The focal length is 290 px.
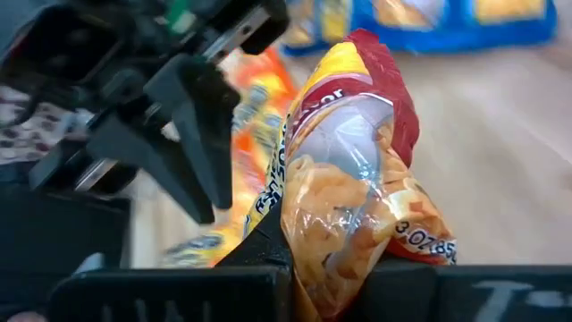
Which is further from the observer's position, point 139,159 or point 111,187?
point 111,187

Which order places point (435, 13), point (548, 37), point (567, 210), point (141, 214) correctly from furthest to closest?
point (141, 214) > point (435, 13) > point (548, 37) > point (567, 210)

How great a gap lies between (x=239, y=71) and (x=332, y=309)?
0.315 meters

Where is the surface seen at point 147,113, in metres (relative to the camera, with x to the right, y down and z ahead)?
(-0.083, -0.029, 0.177)

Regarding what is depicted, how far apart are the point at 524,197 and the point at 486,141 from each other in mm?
37

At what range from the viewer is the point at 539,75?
0.163m

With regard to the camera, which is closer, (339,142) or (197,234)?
(339,142)

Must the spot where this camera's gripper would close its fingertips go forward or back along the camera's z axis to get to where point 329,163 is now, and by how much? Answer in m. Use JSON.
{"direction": "back", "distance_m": 0.040}

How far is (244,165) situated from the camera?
0.820 feet

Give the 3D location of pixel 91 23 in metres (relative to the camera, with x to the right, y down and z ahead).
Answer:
(-0.092, -0.066, 0.139)

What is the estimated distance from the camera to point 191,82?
15.9cm

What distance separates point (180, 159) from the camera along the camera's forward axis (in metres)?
0.173

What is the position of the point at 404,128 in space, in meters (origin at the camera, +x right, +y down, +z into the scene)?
(0.036, -0.009, 0.085)

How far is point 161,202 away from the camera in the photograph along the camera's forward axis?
1.428ft

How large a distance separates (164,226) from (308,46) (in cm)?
30.3

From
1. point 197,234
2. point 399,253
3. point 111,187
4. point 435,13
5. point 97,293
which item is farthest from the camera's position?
point 197,234

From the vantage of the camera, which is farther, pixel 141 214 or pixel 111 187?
pixel 141 214

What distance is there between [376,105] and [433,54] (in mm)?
170

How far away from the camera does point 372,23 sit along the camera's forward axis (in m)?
0.213

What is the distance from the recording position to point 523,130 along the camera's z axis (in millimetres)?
159

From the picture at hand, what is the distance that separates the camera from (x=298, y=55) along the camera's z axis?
0.321 metres

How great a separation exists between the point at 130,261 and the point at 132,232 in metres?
0.050

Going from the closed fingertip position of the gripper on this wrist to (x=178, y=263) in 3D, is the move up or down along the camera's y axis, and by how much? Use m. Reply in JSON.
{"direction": "down", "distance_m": 0.081}

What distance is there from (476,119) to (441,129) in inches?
0.81

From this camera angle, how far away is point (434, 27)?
0.192 metres

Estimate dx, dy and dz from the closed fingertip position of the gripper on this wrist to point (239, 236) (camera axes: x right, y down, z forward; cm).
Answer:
(-5.0, 5.0, 15.4)

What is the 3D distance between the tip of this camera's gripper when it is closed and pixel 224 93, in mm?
107
